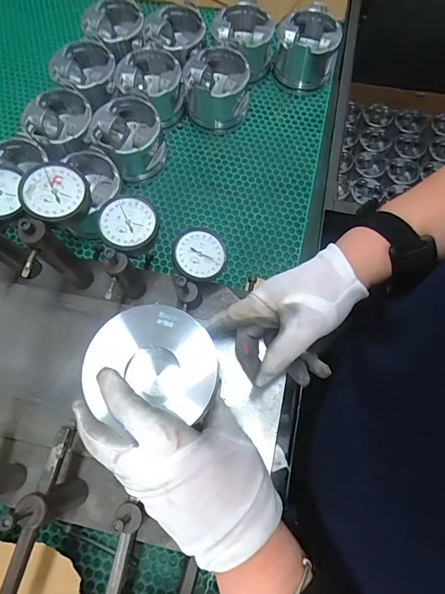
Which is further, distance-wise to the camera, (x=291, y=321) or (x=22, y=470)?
(x=22, y=470)

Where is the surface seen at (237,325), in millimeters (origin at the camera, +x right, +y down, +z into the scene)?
(14, 25, 338)

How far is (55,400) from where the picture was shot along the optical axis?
14.42 inches

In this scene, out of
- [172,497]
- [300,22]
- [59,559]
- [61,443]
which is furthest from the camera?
[300,22]

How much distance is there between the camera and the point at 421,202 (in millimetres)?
322

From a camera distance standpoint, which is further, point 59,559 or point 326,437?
point 59,559

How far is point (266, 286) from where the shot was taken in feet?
1.08

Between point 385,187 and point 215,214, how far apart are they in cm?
104.9

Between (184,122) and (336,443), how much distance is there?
583mm

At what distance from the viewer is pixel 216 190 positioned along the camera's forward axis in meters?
0.61

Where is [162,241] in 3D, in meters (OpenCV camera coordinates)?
(-0.091, -0.083, 0.573)

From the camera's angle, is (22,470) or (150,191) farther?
(150,191)

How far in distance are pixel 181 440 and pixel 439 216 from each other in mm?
275

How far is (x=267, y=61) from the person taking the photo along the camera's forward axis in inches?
27.00

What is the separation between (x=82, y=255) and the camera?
1.525 feet

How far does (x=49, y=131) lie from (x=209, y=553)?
620 mm

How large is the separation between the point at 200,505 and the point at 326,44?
0.71 metres

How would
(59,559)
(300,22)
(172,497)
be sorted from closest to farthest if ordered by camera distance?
(172,497)
(59,559)
(300,22)

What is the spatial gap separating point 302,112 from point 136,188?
33.4cm

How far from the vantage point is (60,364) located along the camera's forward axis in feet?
1.25

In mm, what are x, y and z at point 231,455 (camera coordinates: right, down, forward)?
(6, 109, 261)

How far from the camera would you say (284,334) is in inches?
11.93

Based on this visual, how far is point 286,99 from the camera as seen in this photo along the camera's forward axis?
700mm
